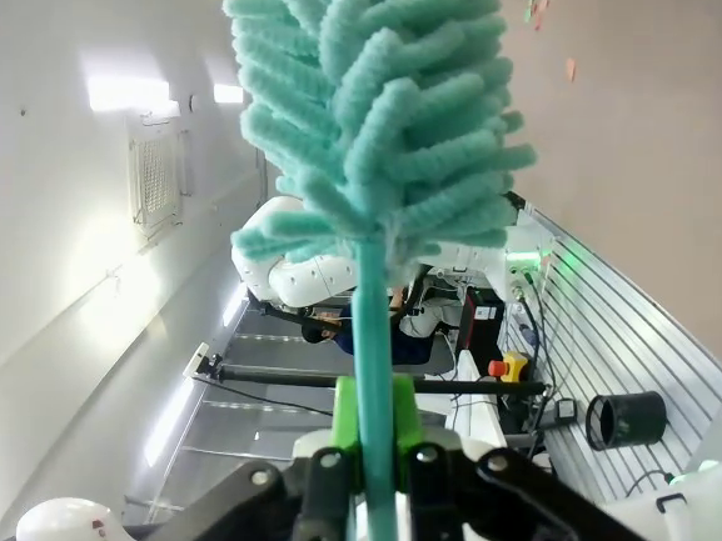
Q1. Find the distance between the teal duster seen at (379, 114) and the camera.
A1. 0.10 m

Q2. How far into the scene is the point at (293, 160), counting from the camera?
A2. 0.11 m

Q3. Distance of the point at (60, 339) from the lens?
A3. 1.89 m

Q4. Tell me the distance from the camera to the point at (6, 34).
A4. 1.27 m

